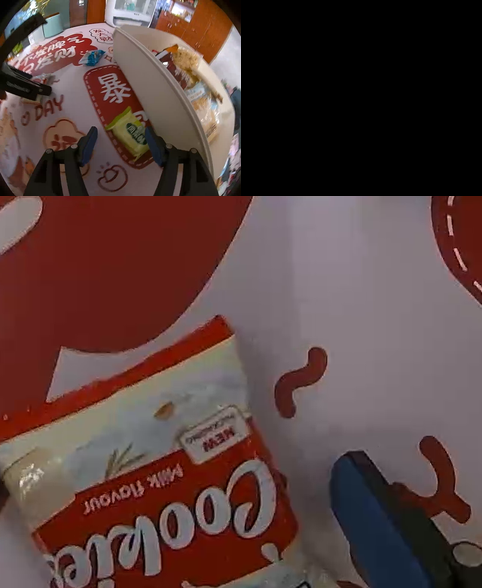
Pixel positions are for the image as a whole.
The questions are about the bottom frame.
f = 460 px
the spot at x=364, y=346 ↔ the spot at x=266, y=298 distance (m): 0.032
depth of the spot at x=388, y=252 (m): 0.134
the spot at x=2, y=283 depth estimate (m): 0.114
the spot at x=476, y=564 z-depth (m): 0.077
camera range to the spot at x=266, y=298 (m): 0.126
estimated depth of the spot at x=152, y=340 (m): 0.120
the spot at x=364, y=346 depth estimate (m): 0.130
